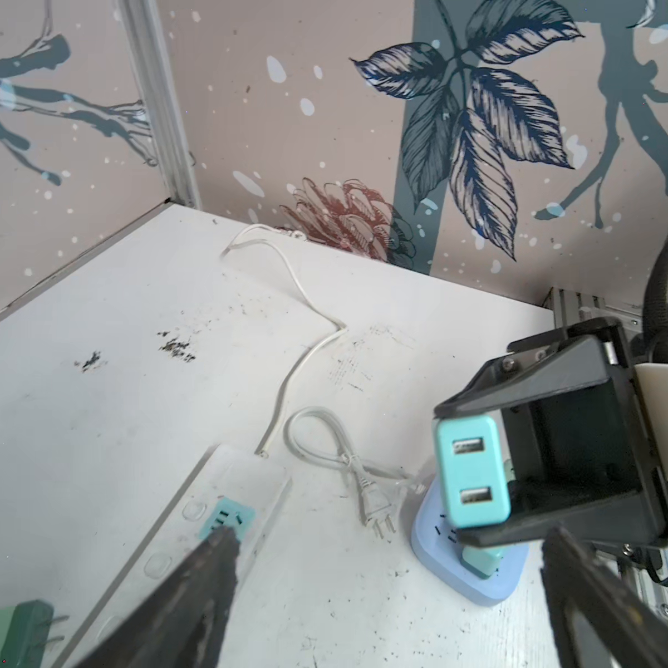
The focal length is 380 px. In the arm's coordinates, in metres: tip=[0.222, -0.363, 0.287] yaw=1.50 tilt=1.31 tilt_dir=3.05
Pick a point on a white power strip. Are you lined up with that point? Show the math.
White power strip: at (236, 492)
Going straight down, the gripper lands: below the picture
Gap right in the picture: about -0.109 m
Gap up in the picture: about 0.123 m
Picture right, in the arm's axes = (cos(yaw), sin(yaw)) = (cos(1.50), sin(1.50)) = (0.071, 0.997)
Picture up, in the arm's axes = (-sin(yaw), cos(yaw)) = (-0.997, 0.071)
Move = gap right * picture right + gap up * picture up = -0.109 * (0.071, 0.997) + 0.123 * (-0.997, 0.071) = (-0.130, -0.100) m
Goal = tip + move = (0.222, -0.363) + (-0.130, -0.100) = (0.092, -0.463) m
Length of the move = sqrt((-0.130)^2 + (-0.100)^2) = 0.164 m
Lined up (within 0.02 m)? 0.164 >= 0.02, so no
